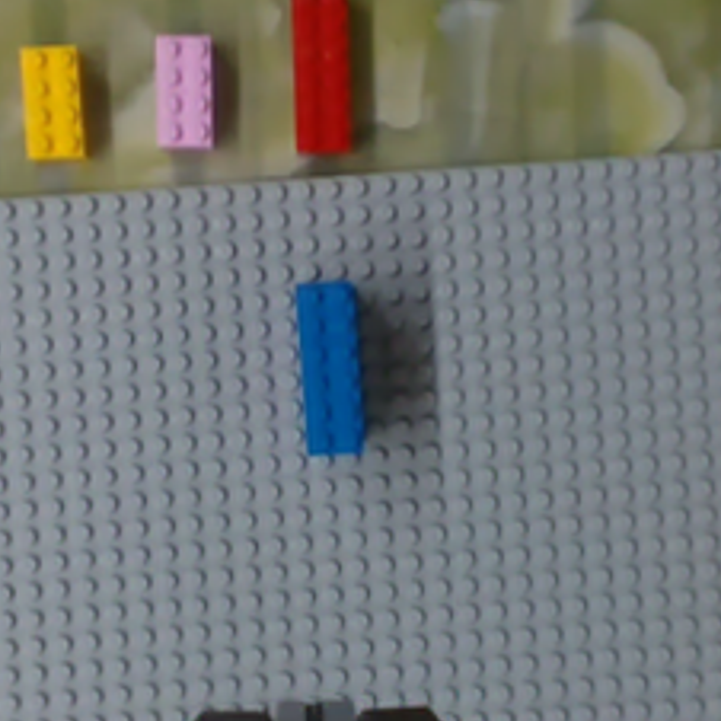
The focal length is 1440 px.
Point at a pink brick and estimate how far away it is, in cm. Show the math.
Pixel: (183, 52)
Edges: (186, 36), (186, 148)
Span in the image = 148 - 36 = 112 px
Real span: about 3.2 cm
Distance = focal length * real span / span in the image = 1440 * 3.2 / 112 = 41.1 cm
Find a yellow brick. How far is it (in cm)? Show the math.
Pixel: (55, 132)
Edges: (49, 49), (57, 161)
Span in the image = sqrt((57 - 49)^2 + (161 - 49)^2) = 112 px
Real span: about 3.2 cm
Distance = focal length * real span / span in the image = 1440 * 3.2 / 112 = 41.1 cm
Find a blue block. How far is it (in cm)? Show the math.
Pixel: (330, 355)
Edges: (325, 282), (335, 454)
Span in the image = sqrt((335 - 325)^2 + (454 - 282)^2) = 172 px
Real span: about 4.7 cm
Distance = focal length * real span / span in the image = 1440 * 4.7 / 172 = 39.3 cm
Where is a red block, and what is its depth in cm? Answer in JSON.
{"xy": [323, 103], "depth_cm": 41.2}
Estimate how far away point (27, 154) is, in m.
0.410
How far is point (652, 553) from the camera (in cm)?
42.0
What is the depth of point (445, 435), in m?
0.419
